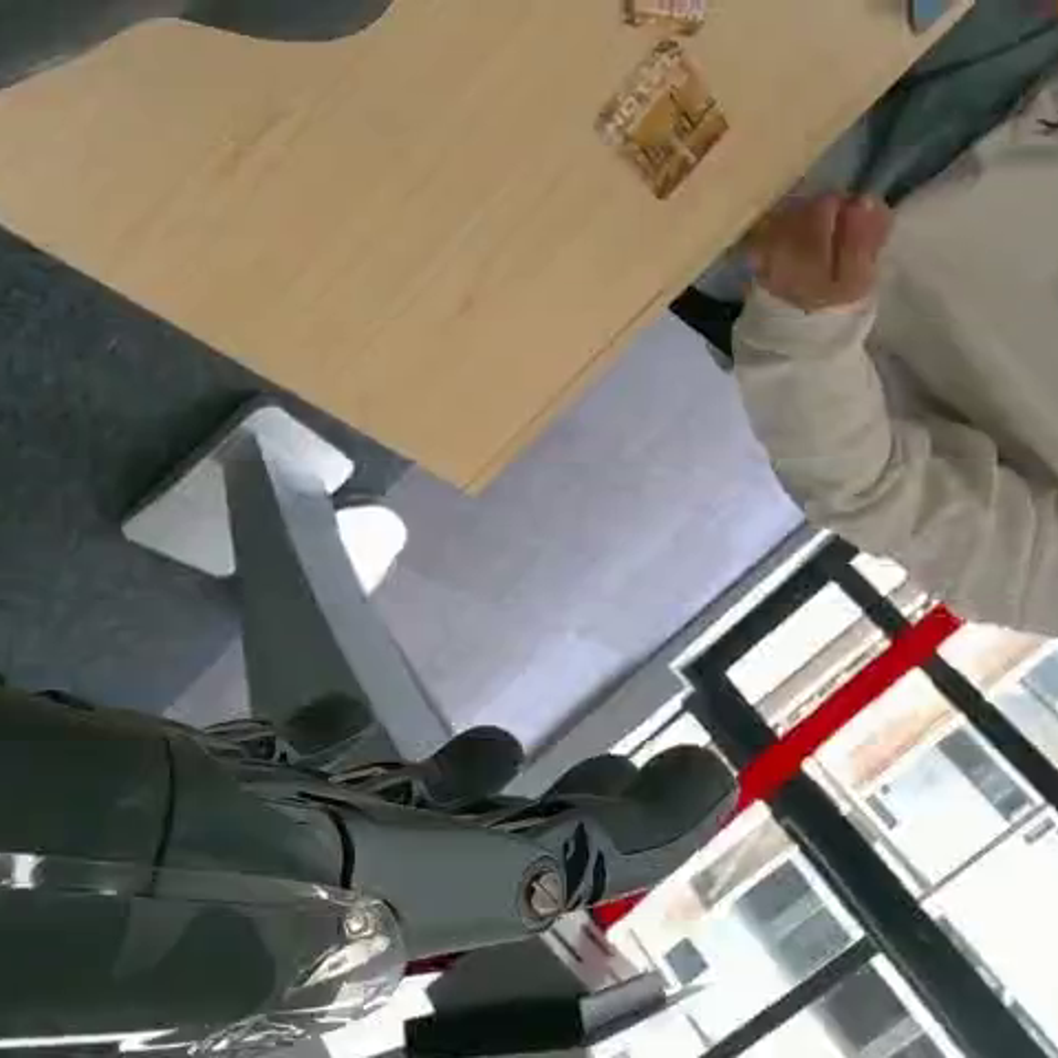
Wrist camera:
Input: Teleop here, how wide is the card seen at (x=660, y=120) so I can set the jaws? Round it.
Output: approx. 2 inches
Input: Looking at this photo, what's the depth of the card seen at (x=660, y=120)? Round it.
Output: approx. 20 inches
